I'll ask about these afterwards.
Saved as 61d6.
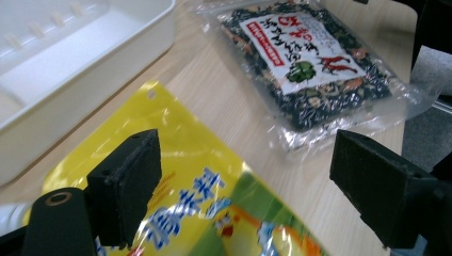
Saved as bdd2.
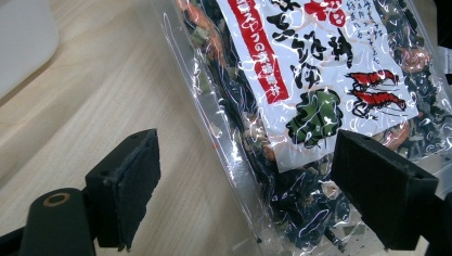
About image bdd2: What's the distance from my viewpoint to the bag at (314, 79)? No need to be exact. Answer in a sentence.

I'd estimate 122mm.

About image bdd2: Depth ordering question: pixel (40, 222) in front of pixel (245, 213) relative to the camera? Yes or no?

yes

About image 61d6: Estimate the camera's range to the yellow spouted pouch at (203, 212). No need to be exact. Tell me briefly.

Approximately 146mm.

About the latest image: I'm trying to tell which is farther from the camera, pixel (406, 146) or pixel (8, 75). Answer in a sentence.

I'd go with pixel (406, 146).

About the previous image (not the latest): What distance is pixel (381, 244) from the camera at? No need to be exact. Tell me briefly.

Roughly 165mm.

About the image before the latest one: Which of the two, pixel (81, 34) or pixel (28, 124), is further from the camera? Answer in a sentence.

My answer is pixel (81, 34).

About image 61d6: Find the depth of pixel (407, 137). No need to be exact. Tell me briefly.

Depth: 1002mm.

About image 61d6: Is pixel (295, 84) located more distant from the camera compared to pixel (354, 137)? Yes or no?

yes

